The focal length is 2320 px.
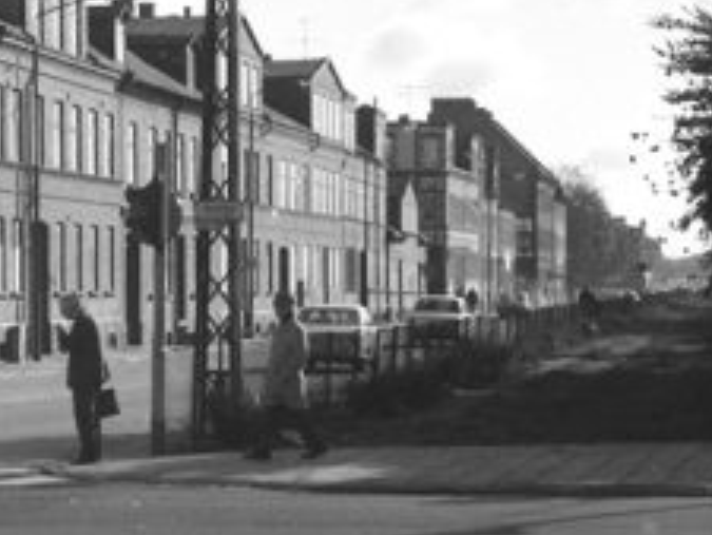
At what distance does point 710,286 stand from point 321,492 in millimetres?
15276

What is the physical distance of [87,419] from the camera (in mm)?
23133

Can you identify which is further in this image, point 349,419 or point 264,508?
point 349,419

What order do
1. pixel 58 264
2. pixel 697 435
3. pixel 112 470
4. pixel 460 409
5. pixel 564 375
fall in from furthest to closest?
1. pixel 58 264
2. pixel 564 375
3. pixel 460 409
4. pixel 697 435
5. pixel 112 470

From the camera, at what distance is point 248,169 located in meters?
79.5

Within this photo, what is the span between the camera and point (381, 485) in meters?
20.3

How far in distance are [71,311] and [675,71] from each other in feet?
49.1

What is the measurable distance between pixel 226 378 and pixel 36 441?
2722mm

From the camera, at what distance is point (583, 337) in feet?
227

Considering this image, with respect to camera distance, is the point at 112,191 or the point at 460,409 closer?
the point at 460,409

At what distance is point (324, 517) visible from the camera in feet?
58.0

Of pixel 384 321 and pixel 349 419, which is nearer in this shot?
pixel 349 419

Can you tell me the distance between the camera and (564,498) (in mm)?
19488

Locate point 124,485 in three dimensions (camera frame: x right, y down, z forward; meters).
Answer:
(-2.09, 1.98, 21.00)

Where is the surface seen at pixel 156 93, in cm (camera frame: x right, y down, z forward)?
(-634, -555, 7378)

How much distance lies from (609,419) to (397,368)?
435 centimetres

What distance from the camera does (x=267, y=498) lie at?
64.4ft

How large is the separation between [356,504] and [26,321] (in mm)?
42401

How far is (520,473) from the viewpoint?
21.3 m

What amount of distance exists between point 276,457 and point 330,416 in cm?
641

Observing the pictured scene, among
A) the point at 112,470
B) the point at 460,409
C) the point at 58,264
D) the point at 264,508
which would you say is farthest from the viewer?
the point at 58,264

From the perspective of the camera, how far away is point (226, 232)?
26580 mm

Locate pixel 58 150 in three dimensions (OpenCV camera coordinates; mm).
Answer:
(-8215, -3233, 63838)
